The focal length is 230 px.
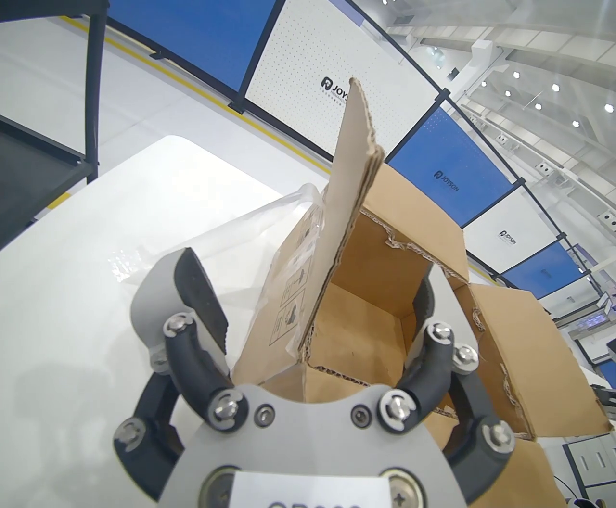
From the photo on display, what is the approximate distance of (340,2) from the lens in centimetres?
156.3

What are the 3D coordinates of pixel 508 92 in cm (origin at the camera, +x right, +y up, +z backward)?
(383.6, 317.5, -413.1)

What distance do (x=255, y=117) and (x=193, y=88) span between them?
1.856 ft

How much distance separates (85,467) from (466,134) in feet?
9.796

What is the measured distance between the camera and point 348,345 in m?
0.364

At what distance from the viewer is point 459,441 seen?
67 millimetres

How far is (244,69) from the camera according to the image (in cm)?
187.1

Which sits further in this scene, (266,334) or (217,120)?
(217,120)

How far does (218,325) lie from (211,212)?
31.6 centimetres

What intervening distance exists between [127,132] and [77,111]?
23.6cm

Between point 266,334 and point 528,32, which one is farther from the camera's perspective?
point 528,32

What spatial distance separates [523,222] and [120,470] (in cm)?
409.2

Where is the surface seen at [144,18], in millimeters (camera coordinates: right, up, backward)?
(-1326, 1853, -1607)

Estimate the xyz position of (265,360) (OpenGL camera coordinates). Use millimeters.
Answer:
(-36, -80, -172)

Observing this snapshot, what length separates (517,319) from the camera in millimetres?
343

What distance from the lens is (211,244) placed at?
1.115 ft

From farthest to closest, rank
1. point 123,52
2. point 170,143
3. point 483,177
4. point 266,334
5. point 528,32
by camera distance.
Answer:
point 528,32 > point 483,177 > point 123,52 > point 170,143 > point 266,334

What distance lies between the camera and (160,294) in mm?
85

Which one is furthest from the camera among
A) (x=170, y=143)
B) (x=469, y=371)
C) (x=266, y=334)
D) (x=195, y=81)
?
(x=195, y=81)

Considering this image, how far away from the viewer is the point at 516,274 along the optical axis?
3485 millimetres

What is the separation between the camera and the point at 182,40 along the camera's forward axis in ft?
5.658

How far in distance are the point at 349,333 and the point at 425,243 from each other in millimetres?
189
